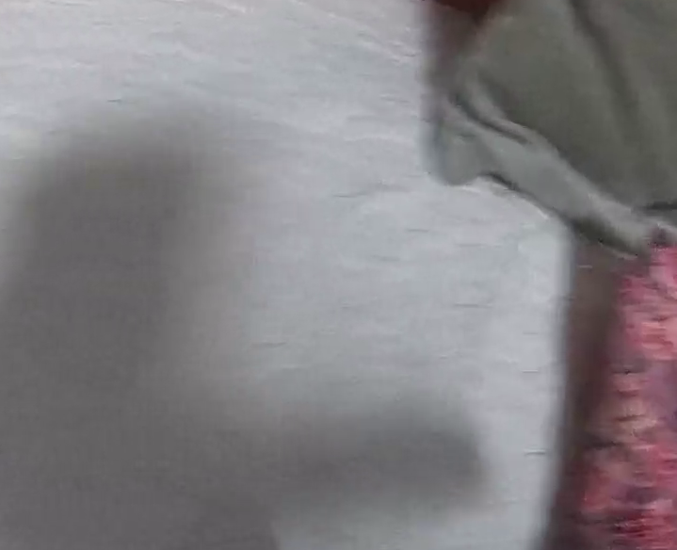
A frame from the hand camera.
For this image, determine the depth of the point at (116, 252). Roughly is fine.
Around 189 mm.
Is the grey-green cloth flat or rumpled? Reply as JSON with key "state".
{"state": "rumpled"}
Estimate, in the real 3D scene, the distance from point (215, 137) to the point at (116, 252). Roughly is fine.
About 66 mm apart.
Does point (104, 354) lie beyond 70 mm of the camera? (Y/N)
Y
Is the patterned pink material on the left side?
No, it's on the right.
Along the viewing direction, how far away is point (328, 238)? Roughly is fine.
The depth is 213 mm.
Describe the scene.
A blurry close view shows a pale, whitish surface with soft dark shadows across the left and bottom. On the right are a draped grey-green cloth and, below it, a pink and red patterned material.
